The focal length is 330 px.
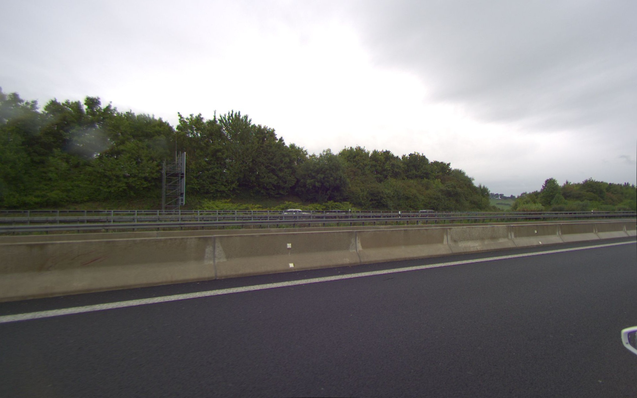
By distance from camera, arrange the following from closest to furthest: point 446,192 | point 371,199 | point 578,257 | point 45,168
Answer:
point 578,257 → point 45,168 → point 371,199 → point 446,192

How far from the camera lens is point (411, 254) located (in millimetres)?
9068

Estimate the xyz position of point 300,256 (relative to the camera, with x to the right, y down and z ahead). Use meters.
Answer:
(-0.47, 1.20, 7.39)

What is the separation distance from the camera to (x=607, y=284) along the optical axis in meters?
6.31

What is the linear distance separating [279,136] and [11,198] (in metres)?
32.3

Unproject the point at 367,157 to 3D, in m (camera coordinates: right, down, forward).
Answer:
(9.34, -8.62, 66.02)

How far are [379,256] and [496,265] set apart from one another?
2785mm

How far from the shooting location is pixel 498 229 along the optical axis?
38.1 ft

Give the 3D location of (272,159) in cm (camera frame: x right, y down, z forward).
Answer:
(-700, -588, 4750)

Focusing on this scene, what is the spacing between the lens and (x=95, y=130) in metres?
39.2

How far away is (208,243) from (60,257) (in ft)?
7.60

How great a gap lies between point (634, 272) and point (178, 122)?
4942cm

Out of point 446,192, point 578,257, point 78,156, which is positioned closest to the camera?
point 578,257

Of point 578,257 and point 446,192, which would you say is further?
point 446,192

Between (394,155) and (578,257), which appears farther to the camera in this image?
(394,155)

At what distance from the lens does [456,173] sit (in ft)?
252

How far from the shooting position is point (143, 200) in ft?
130

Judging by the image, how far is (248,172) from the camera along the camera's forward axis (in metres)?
48.1

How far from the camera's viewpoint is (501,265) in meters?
8.00

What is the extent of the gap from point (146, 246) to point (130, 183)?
131 feet

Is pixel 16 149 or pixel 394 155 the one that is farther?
pixel 394 155

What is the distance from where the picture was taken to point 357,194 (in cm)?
5556

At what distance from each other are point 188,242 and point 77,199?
38.1 metres
